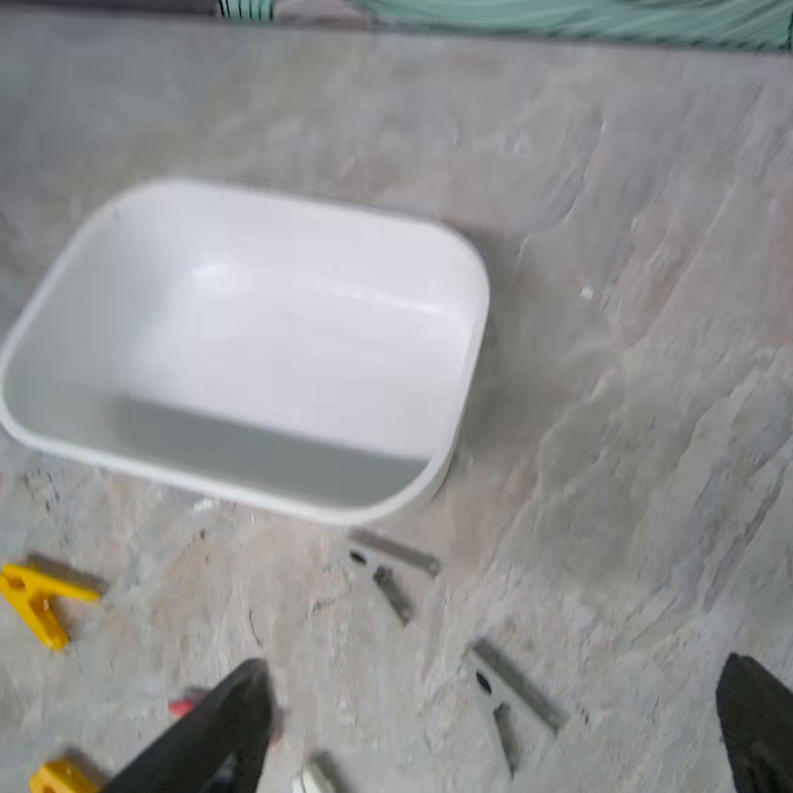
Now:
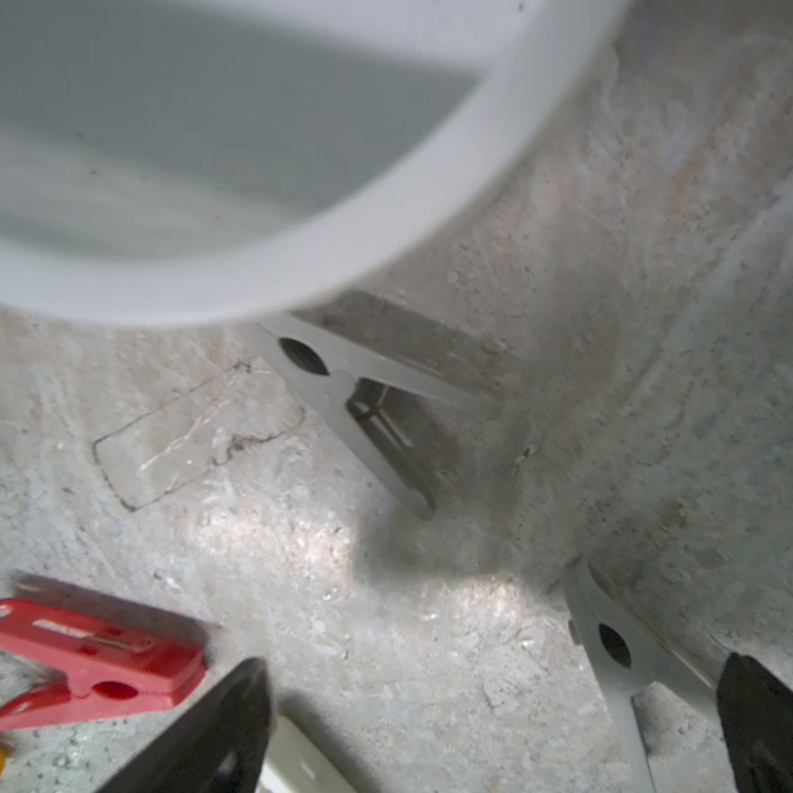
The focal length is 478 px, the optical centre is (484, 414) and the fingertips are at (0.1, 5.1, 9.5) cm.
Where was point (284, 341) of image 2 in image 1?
[350, 552]
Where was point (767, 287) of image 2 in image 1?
[534, 524]
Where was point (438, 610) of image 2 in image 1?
[404, 688]
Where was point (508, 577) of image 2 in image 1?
[438, 664]
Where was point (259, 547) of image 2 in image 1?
[319, 659]
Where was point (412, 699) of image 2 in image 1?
[388, 747]
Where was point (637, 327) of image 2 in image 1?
[487, 543]
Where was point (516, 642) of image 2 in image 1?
[443, 702]
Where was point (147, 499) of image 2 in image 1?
[269, 637]
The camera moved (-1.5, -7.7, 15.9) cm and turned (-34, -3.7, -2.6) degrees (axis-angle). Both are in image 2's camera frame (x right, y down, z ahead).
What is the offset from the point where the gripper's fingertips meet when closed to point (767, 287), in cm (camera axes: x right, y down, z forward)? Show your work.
In image 1: (534, 524)
Lens distortion: small
Without the rotation = (534, 524) rotated by (34, 3.7, 2.6) degrees = (571, 233)
Parallax in x = 571 - 767 = -196 px
Pixels from centre = 571 - 484 = 87 px
Depth = (focal length * move right - pixels from centre * move ahead) / parallax = (478 * (-1.5) - 87 * 15.9) / (-196) = (-717 - 1383.3) / (-196) = -2100.3 / (-196) = 10.7 cm
Right of the camera: about 6.3 cm
Down from the camera: about -2.6 cm
From the fingertips = (right, down, depth) - fingertips = (6.3, -2.6, 10.7) - (0.1, 5.1, 9.5) = (6.2, -7.7, 1.2) cm
Would closing now pinch that exact spot? no
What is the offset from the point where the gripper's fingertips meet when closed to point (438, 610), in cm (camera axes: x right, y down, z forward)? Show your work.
In image 1: (404, 688)
Lens distortion: small, but non-square pixels can throw off triangulation
Depth by eye: about 12.0 cm
Right of the camera: about -1.2 cm
Down from the camera: about 4.6 cm
From the fingertips = (right, down, depth) - fingertips = (-1.2, 4.6, 12.0) - (0.1, 5.1, 9.5) = (-1.3, -0.5, 2.5) cm
Would closing now pinch that exact spot? no
